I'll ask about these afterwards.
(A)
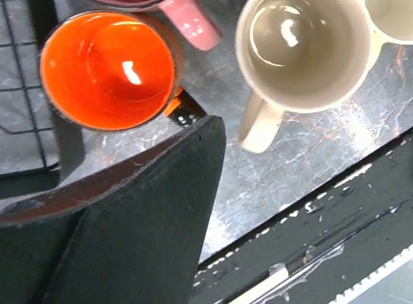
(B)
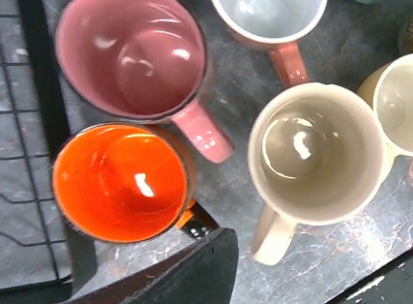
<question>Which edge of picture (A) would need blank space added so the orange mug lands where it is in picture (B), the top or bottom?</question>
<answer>Top.</answer>
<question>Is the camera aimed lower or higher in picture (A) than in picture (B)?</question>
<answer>Lower.</answer>
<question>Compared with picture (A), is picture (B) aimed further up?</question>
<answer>Yes.</answer>
